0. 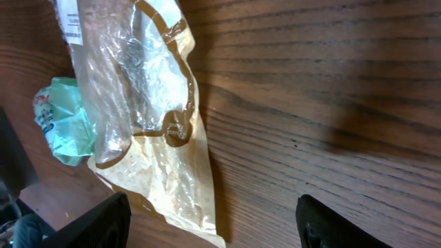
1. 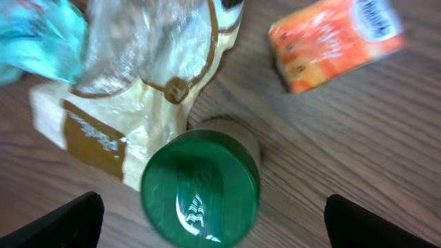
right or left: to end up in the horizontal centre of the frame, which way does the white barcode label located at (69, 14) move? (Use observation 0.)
right
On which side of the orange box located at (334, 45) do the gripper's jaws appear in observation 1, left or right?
left
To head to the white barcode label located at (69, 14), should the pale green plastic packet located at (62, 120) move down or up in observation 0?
up
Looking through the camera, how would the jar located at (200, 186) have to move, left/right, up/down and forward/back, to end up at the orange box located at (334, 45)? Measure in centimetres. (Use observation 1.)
8 to the right; 8 up; 4 forward
